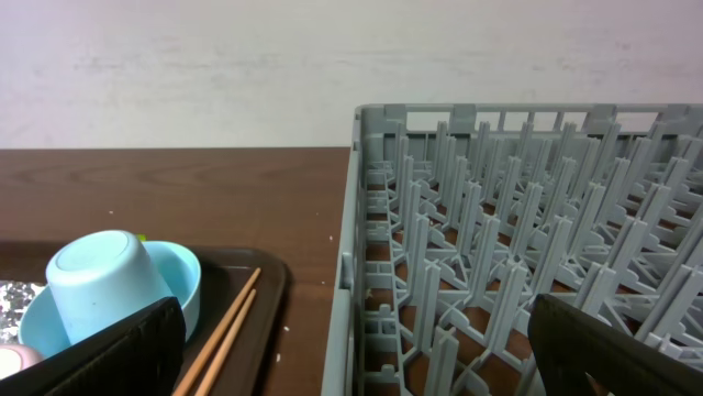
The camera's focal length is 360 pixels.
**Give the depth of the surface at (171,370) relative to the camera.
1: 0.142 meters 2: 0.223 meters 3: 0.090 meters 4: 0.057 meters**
3

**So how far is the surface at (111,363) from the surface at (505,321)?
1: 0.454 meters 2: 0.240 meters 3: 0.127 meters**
2

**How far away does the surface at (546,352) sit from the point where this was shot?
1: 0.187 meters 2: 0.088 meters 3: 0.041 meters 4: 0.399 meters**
2

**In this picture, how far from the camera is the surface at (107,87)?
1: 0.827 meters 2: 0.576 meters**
2

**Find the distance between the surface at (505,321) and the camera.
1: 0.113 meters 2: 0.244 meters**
2

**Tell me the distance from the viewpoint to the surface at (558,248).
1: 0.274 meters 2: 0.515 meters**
1

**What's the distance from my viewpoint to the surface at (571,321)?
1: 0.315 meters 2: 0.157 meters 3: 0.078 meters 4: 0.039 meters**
3

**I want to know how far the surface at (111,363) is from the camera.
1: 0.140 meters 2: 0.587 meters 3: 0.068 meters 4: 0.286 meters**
3

